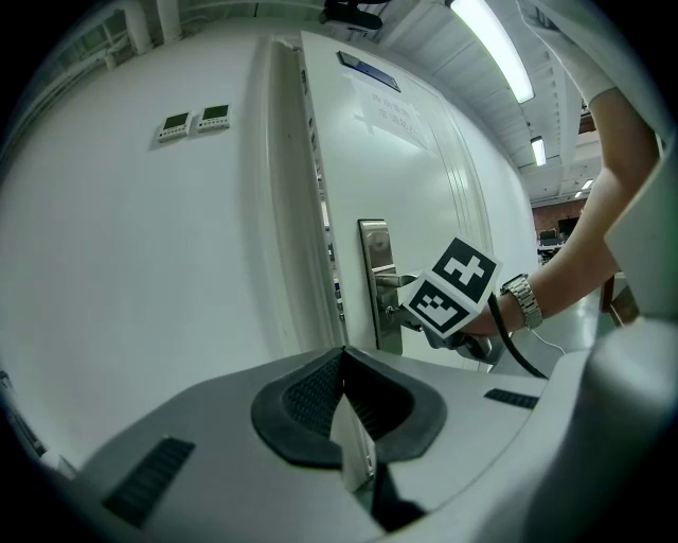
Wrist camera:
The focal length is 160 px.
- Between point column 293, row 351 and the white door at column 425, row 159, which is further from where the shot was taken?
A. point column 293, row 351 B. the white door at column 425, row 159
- B. the white door at column 425, row 159
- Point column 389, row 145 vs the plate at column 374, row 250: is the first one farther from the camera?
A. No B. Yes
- B. Yes
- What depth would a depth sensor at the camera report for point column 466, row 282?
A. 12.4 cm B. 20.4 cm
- A. 12.4 cm
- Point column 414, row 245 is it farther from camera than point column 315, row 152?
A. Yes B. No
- A. Yes
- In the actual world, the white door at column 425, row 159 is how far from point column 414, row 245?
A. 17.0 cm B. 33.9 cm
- B. 33.9 cm
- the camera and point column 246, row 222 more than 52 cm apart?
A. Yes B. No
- B. No
